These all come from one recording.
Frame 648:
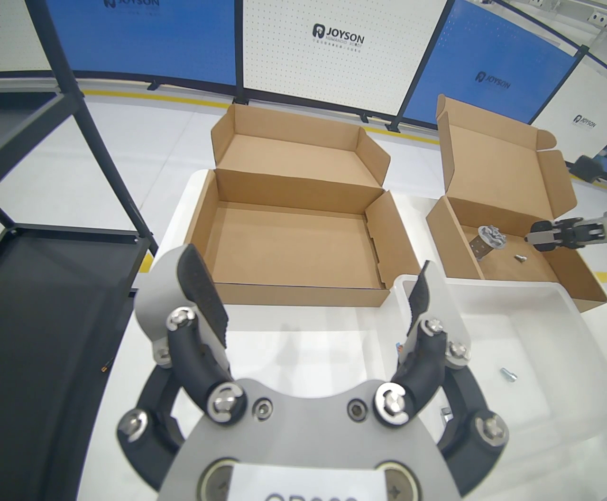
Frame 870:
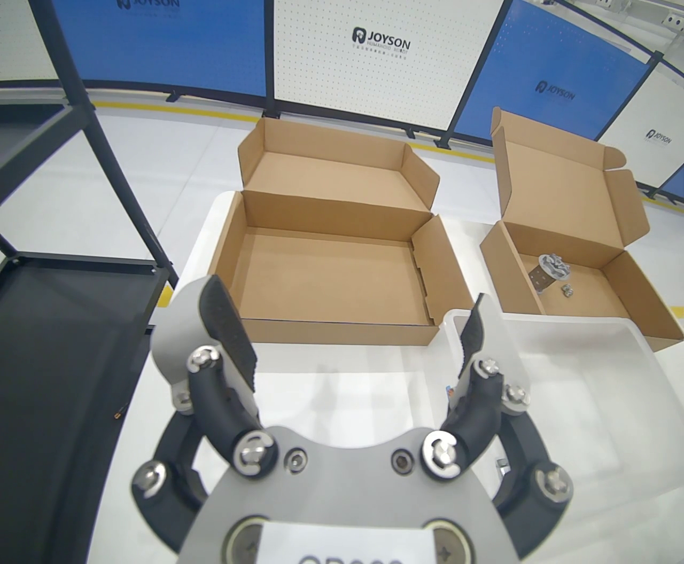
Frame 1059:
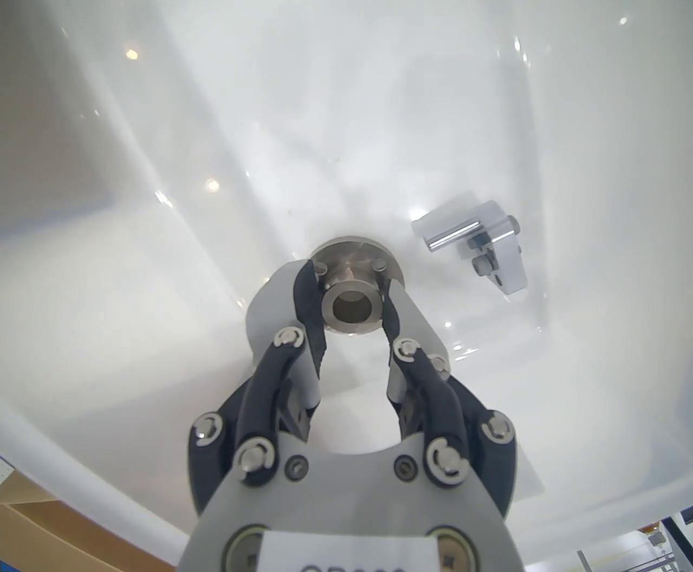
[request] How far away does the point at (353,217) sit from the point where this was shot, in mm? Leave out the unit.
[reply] 129
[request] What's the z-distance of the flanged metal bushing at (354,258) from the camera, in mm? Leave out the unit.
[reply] 130
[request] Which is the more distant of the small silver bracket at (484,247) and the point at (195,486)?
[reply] small silver bracket at (484,247)
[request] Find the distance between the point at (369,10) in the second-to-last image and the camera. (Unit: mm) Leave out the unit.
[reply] 1369
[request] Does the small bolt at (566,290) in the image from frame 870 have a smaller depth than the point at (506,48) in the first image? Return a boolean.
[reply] True
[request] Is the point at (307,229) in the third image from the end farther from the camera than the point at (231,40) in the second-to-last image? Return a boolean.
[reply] False
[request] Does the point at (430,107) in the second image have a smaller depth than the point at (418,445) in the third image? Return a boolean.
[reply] False
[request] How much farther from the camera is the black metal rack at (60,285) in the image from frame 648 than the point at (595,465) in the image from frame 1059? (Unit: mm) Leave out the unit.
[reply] 200
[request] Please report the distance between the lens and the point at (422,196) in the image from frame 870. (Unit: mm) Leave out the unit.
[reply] 473
